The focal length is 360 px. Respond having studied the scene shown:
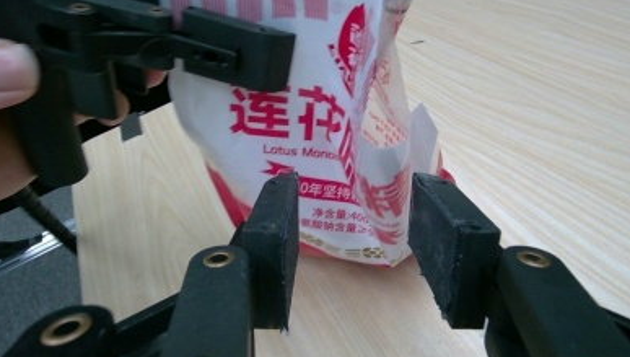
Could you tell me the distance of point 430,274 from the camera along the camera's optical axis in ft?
0.282

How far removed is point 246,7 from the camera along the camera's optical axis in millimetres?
125

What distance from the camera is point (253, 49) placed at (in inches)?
4.74

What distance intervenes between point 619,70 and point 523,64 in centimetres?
7.5

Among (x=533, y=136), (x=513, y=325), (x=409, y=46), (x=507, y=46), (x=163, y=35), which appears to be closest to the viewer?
(x=513, y=325)

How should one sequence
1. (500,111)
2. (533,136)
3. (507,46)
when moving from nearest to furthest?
(533,136) → (500,111) → (507,46)

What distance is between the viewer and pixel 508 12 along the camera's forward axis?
0.398 meters

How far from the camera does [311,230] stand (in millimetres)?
173

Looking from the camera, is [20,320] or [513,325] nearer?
[513,325]

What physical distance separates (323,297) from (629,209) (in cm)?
19.7

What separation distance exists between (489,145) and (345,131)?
176mm

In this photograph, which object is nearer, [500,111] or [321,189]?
[321,189]

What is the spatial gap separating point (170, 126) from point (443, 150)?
269 mm

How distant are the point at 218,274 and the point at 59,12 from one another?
0.096 metres

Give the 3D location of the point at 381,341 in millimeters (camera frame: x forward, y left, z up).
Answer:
(190, -36, -88)

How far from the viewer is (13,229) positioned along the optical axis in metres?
1.217

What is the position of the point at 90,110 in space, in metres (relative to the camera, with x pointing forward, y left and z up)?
(0.141, 0.088, 0.027)

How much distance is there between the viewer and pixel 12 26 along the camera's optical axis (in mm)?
112

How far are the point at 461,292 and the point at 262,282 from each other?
4.2cm

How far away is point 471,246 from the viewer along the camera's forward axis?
72 millimetres

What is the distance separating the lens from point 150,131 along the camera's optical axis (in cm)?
36.9

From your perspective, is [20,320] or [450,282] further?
[20,320]

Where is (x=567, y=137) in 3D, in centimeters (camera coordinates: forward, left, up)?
(25.9, -19.0, 3.1)
